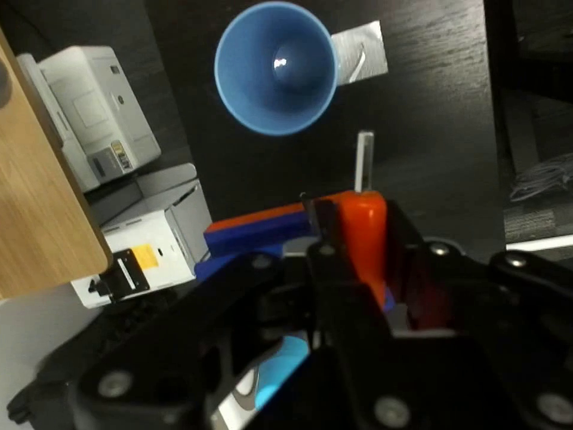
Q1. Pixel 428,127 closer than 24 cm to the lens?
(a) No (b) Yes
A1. a

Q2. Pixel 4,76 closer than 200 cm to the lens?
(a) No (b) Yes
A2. b

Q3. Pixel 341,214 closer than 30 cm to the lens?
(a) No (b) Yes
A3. b

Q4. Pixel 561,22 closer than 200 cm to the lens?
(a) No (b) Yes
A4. b

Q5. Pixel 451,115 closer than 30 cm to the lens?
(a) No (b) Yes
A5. a

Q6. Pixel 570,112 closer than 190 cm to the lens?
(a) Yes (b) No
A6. a

